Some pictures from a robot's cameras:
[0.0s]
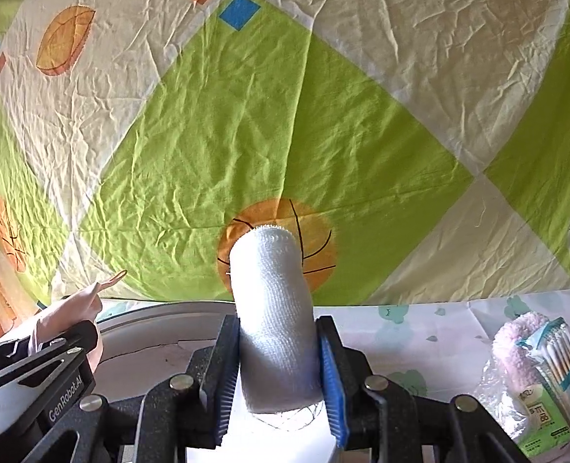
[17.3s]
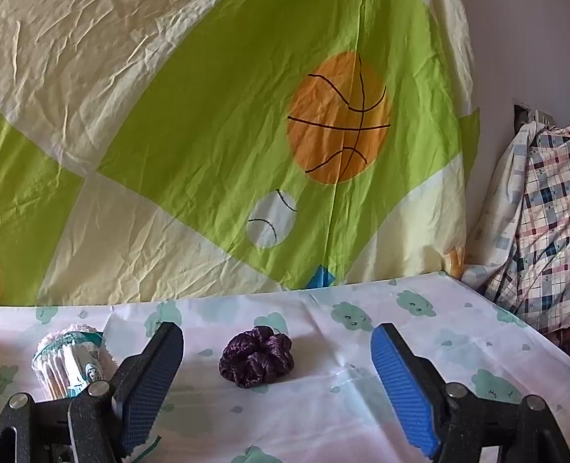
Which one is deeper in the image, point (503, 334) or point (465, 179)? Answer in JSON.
{"value": "point (465, 179)"}
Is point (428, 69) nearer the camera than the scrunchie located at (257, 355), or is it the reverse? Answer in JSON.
{"value": "scrunchie located at (257, 355)"}
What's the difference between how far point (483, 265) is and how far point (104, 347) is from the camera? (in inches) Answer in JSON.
{"value_in": 9.4}
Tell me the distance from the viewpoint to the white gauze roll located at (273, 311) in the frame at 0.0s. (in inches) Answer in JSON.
{"value_in": 4.3}
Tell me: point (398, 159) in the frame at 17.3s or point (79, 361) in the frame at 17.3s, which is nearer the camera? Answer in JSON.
{"value": "point (79, 361) in the frame at 17.3s"}
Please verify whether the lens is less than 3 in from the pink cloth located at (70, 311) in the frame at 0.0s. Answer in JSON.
{"value": false}
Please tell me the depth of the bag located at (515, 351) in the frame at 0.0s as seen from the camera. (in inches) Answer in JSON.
{"value_in": 7.2}
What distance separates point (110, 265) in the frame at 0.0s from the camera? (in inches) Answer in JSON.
{"value_in": 16.0}
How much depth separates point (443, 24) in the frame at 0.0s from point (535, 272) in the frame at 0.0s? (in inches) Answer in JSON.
{"value_in": 3.1}
